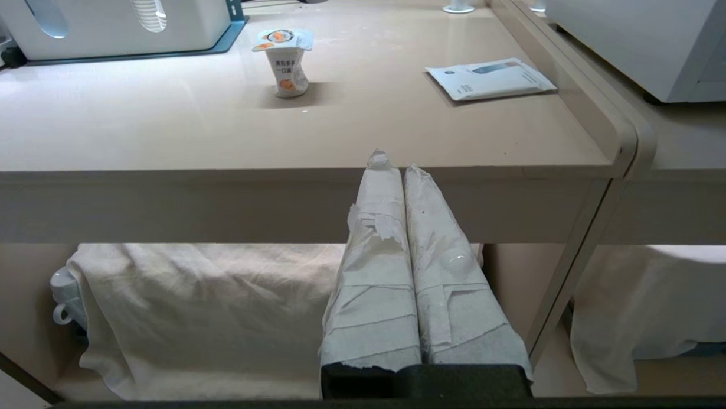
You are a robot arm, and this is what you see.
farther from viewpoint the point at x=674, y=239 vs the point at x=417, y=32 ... The point at x=417, y=32
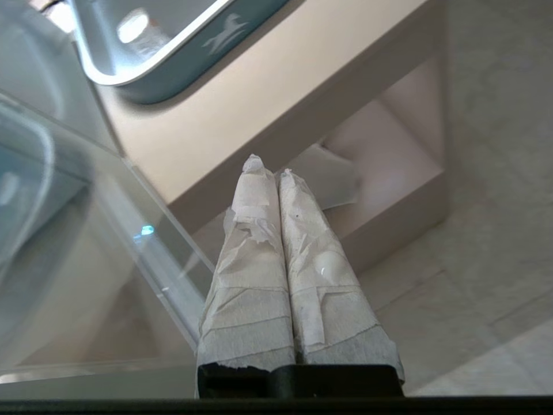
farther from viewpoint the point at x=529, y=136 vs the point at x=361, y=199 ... The point at x=529, y=136
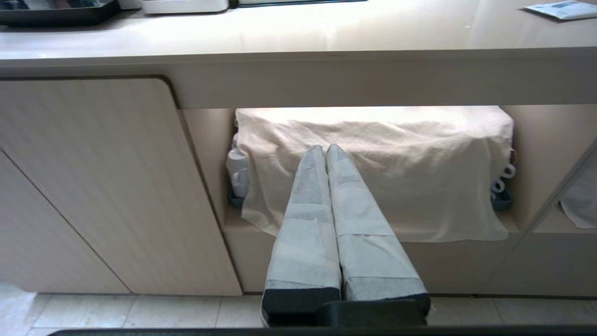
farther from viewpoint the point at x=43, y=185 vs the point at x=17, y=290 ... The point at x=17, y=290
